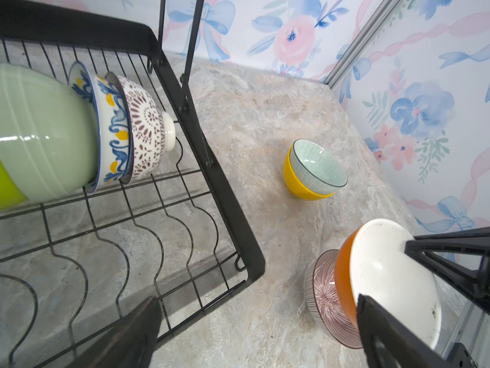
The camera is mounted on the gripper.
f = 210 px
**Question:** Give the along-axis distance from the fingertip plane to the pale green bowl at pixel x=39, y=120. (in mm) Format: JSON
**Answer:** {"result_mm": 96}

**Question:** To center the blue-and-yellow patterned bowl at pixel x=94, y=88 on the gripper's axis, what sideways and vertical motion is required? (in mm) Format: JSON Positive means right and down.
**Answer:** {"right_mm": -139, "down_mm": -79}

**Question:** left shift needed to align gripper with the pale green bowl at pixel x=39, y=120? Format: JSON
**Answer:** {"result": true}

